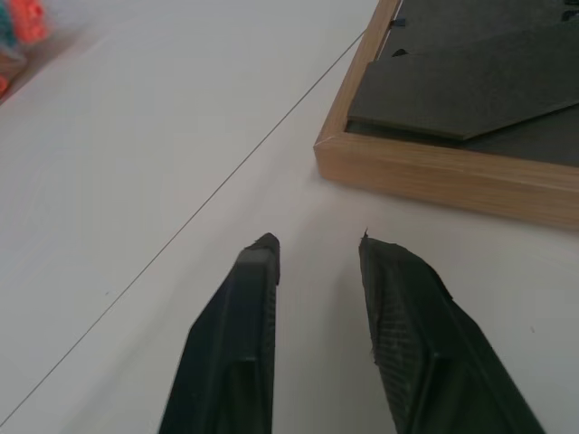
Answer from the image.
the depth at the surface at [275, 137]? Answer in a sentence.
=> The depth is 0.18 meters.
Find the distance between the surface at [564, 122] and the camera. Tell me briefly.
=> 0.11 meters.
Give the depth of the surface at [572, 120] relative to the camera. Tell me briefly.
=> Roughly 0.11 meters from the viewpoint.
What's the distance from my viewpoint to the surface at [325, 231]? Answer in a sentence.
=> The camera is 0.14 meters from the surface at [325, 231].
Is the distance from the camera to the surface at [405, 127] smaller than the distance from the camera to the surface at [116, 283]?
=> yes
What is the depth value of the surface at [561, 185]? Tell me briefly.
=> 0.10 meters, roughly.
